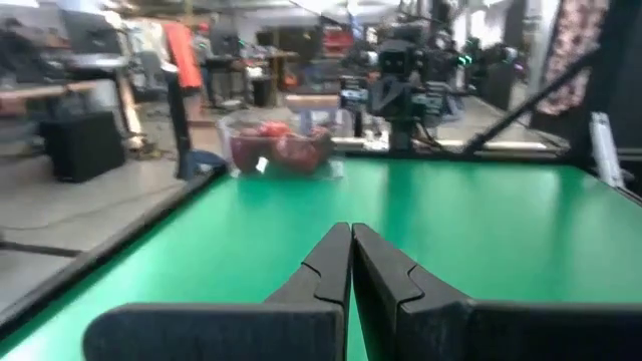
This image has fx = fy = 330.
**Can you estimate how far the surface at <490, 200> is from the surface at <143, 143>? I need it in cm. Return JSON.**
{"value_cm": 434.3}

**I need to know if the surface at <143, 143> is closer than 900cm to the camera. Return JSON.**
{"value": true}

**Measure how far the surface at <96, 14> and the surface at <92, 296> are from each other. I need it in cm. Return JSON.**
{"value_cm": 436.8}

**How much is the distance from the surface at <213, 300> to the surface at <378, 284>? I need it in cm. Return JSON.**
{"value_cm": 30.5}

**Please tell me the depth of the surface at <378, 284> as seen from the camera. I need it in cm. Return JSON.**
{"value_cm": 7.1}

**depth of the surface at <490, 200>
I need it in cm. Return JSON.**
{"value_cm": 52.7}

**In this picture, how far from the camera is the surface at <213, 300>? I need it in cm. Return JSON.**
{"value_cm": 33.1}

